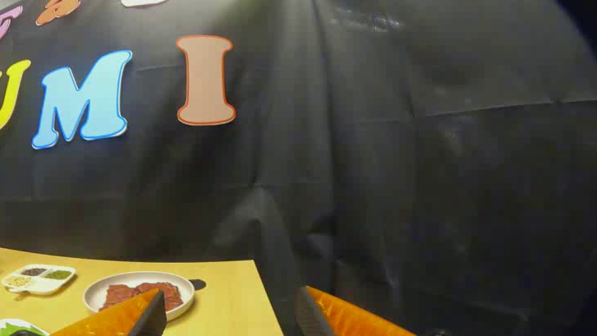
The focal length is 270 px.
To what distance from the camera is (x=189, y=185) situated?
0.56 meters

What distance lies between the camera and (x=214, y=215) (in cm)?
57.5

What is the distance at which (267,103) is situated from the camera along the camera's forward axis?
0.64 meters

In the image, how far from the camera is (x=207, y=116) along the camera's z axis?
1.902ft

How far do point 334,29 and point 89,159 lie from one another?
2.323 feet

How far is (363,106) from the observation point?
2.108 ft

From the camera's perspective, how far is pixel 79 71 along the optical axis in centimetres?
49.9

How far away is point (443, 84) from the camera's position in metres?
0.62

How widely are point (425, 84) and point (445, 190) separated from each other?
30.8cm

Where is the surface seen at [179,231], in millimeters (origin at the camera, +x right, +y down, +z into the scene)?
(-265, 164, 549)

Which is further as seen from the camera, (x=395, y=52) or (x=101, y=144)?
(x=395, y=52)

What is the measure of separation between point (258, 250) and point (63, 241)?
1.675 ft

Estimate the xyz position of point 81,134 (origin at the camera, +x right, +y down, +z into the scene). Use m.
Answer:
(-0.514, -0.109, 0.493)

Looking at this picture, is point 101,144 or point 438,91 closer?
point 101,144

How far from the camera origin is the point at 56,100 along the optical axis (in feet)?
1.56

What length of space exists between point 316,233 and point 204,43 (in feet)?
2.03

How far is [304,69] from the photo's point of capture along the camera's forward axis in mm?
626

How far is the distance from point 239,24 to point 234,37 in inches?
2.12

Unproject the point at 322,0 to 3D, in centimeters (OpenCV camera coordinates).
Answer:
(9.9, -52.4, 60.1)

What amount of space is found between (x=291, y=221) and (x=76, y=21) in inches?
37.29
